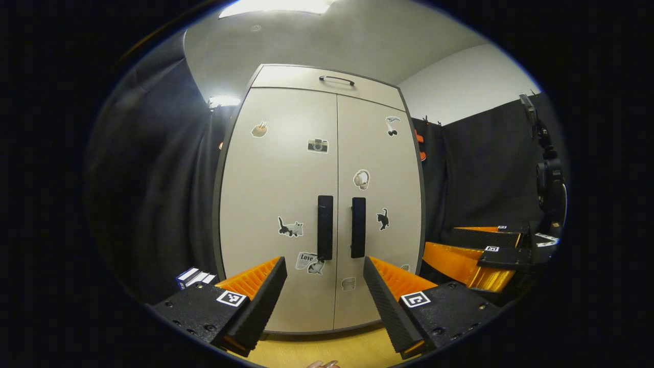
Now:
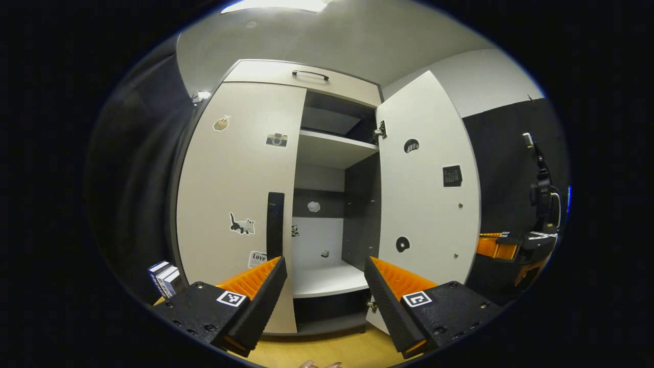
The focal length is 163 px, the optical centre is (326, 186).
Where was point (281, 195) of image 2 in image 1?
[329, 198]
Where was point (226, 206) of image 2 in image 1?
[273, 210]
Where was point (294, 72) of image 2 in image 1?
[321, 78]
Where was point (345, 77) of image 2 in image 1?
[367, 82]
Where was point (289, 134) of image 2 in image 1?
[329, 139]
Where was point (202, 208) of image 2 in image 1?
[247, 214]
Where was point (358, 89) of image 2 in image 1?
[382, 93]
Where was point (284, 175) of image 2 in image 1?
[329, 178]
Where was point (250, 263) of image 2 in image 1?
[297, 264]
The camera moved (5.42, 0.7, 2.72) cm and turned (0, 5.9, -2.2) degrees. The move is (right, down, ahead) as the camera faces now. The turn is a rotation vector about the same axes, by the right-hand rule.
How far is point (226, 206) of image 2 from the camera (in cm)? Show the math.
Same point in image 1: (273, 210)
Lens distortion: too large to triangulate
Estimated depth ≈ 27.1 cm
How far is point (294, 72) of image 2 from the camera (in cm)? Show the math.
Same point in image 1: (321, 78)
Lens distortion: too large to triangulate
Estimated depth ≈ 37.3 cm
